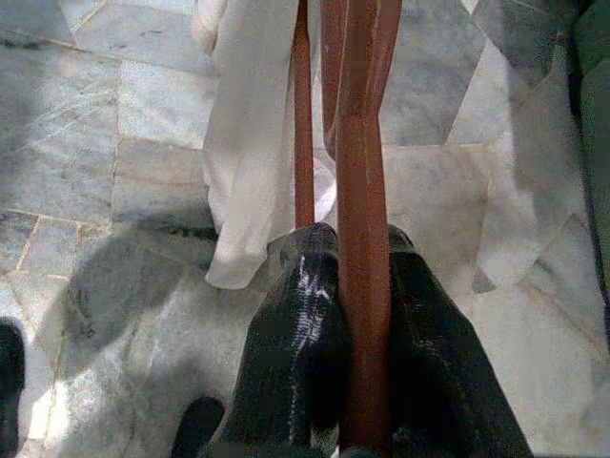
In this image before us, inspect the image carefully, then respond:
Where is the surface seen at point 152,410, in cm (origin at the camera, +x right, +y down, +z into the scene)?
(-23.4, 28.3, 58.1)

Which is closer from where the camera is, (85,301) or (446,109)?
(85,301)

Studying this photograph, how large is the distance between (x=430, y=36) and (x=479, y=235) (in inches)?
18.30

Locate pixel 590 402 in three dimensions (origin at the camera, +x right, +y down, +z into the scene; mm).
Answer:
(590, 366, 789)

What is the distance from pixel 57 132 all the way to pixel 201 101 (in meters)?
0.248

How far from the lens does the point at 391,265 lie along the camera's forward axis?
6.6 centimetres

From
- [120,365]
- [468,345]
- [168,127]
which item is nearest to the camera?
[468,345]

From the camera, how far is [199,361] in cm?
61.2

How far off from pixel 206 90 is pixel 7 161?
1.150 feet

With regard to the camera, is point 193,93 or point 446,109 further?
point 446,109

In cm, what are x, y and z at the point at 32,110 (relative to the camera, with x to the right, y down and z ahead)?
(-46.3, -19.5, 64.5)

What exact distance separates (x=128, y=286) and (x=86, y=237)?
106 mm

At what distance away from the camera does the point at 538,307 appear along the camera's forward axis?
0.807 metres

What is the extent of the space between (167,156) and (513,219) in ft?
2.374

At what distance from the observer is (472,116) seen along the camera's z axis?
85.6 centimetres

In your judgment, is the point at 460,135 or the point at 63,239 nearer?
the point at 63,239

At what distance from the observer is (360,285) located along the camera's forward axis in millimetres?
62

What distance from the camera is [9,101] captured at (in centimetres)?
64.0

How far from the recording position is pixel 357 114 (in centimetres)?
6.5

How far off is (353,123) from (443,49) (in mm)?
949

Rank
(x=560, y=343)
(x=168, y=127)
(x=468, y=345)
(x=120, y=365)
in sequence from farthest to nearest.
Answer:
(x=560, y=343) > (x=168, y=127) > (x=120, y=365) > (x=468, y=345)

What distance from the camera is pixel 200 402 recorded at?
1.954 ft

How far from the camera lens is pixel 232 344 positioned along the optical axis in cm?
63.0
